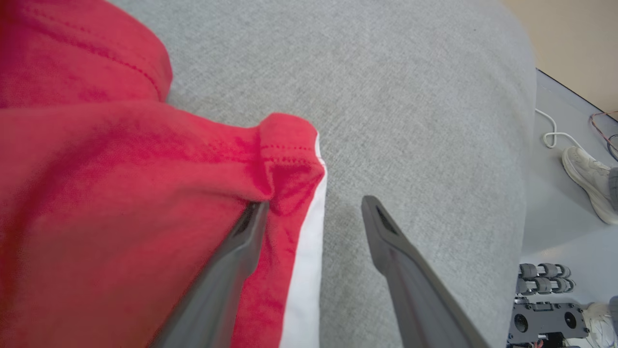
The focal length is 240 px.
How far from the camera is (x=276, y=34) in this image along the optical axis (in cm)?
15.3

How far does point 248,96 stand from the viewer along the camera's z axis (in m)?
0.12

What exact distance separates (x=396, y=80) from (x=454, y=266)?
11.8 cm

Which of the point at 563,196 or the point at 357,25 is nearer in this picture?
the point at 357,25

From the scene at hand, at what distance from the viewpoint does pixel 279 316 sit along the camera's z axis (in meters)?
0.08

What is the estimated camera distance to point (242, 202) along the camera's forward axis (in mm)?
96

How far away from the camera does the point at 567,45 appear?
0.96 metres

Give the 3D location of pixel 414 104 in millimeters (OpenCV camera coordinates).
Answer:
(70, -42, 156)

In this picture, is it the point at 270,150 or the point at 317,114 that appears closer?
the point at 270,150

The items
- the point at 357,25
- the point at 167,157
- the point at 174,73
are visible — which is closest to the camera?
the point at 167,157

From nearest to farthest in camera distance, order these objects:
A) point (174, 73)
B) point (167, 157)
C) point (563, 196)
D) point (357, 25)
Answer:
point (167, 157), point (174, 73), point (357, 25), point (563, 196)

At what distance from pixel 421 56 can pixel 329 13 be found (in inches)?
3.15

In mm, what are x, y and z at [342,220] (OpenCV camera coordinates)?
(15, 24, 107)

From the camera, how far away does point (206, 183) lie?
0.09 meters

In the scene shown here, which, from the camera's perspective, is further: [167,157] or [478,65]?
[478,65]

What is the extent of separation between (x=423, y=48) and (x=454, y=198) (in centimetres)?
13.3

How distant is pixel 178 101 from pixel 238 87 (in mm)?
30

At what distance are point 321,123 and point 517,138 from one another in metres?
0.17

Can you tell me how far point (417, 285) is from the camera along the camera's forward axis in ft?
0.20

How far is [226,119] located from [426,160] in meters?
0.11

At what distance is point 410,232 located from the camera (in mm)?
114

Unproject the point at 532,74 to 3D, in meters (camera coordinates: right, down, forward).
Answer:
(0.262, -0.108, 0.264)

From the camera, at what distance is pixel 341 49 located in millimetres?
161
